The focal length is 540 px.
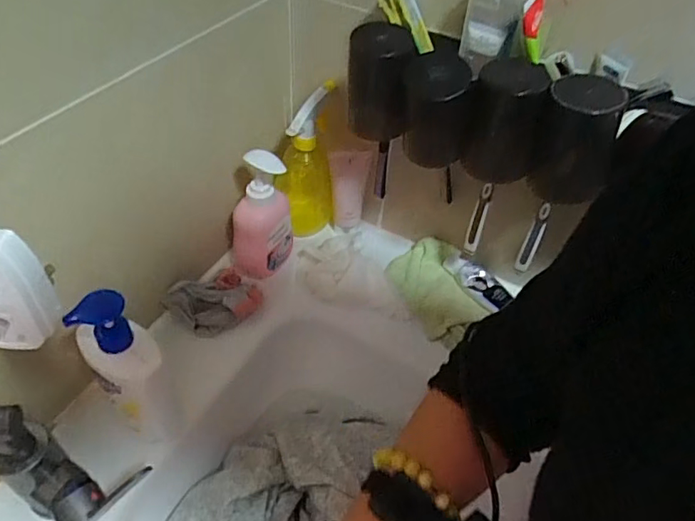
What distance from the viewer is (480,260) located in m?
0.726

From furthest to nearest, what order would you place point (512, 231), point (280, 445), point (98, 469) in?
1. point (512, 231)
2. point (280, 445)
3. point (98, 469)

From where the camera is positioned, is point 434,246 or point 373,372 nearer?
point 373,372

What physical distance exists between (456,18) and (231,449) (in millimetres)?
536

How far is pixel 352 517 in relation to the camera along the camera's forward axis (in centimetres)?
40.1

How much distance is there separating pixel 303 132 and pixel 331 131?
50 millimetres

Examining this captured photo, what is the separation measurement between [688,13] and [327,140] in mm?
409

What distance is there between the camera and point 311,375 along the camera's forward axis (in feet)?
2.246

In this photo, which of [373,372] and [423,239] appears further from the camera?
[423,239]

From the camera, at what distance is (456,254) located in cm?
74.2

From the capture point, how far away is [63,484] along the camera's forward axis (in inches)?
18.91

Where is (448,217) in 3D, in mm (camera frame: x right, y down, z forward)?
(133, -56, 710)

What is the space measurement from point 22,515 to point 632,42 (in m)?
0.721

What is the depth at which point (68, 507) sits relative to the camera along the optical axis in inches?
18.44

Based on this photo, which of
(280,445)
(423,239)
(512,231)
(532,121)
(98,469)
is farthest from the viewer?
(423,239)

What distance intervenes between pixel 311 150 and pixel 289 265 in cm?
15.7

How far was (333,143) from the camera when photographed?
2.373 ft

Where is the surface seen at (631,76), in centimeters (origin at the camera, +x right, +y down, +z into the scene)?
(25.9, -16.8, 49.5)

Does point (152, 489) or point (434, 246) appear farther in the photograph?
point (434, 246)

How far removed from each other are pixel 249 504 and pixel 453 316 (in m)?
0.326

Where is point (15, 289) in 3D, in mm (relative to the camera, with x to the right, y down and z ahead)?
(-190, 16, 310)

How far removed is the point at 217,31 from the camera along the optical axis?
54.9 centimetres

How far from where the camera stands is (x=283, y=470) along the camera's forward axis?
1.922 ft
